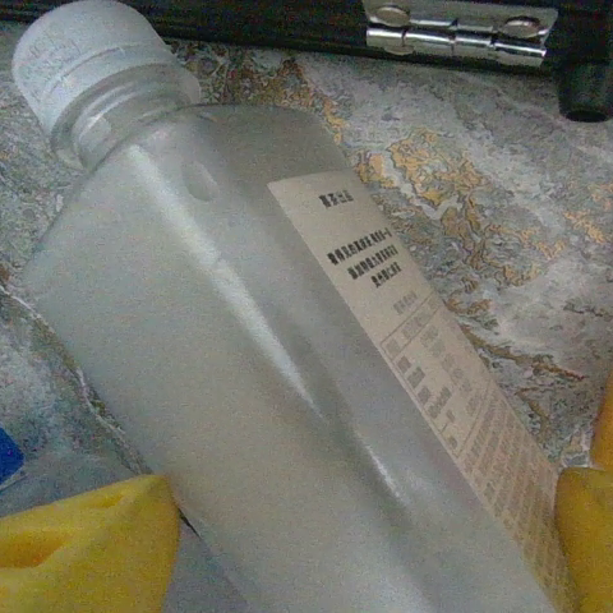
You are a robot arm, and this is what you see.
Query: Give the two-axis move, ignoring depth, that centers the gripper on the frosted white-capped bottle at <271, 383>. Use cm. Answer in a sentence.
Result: To line the gripper up with the frosted white-capped bottle at <271, 383>, it should move 1.4 centimeters left and 3.1 centimeters up.
